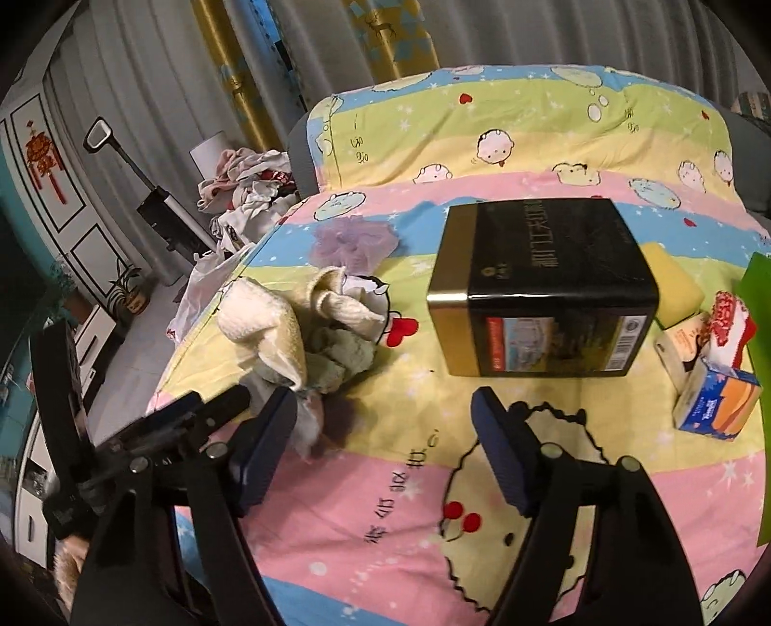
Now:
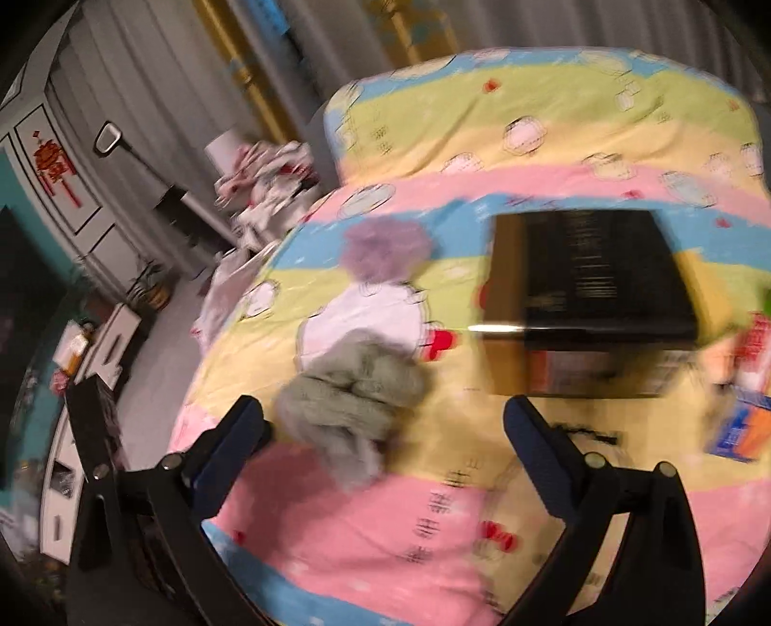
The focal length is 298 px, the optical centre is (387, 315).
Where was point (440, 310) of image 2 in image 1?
[402, 301]
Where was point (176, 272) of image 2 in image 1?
[154, 277]
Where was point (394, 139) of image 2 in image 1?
[371, 149]
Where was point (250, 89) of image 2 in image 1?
[238, 96]
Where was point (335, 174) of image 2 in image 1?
[312, 179]
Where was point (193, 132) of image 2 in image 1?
[181, 136]
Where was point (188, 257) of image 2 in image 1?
[166, 262]
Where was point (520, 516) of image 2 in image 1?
[481, 494]
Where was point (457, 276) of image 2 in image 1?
[420, 271]
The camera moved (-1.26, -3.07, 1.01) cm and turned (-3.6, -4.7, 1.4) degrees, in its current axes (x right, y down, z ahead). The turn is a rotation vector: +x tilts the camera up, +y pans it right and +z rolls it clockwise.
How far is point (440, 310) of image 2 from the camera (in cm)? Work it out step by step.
Same point in image 1: (402, 301)
Lens distortion: small
Corrected for the turn = (402, 301) rotated by (3.6, 4.7, -1.4) degrees = (426, 281)
Parallax in y = 281 - 310 = -29 px
Pixels from centre = 281 - 315 = -34 px
Depth = (focal length · move down - pixels from centre · move ahead) / parallax = (298 · (-3.07) - (-34) · 1.01) / (-29) = (-914.86 - (-34.34)) / (-29) = -880.52 / (-29) = 30.4 cm
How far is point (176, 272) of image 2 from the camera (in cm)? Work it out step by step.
Same point in image 1: (154, 277)
Lens distortion: too large to triangulate
Depth ≈ 180.6 cm
